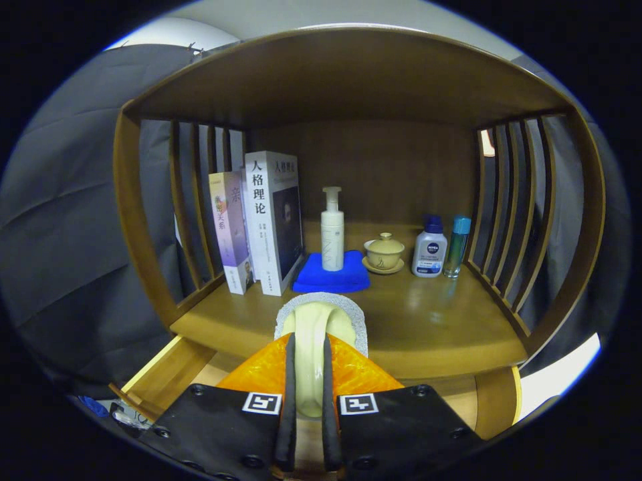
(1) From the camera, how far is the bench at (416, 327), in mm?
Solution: 260 millimetres.
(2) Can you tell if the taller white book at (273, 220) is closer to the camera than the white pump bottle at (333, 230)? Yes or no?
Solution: Yes.
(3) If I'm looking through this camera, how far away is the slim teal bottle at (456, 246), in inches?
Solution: 14.3 inches.
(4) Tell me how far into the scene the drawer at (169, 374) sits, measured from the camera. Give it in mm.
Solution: 204 millimetres.
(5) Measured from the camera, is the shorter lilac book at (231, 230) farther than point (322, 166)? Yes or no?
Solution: No.
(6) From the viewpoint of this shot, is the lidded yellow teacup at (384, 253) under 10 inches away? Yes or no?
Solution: No.
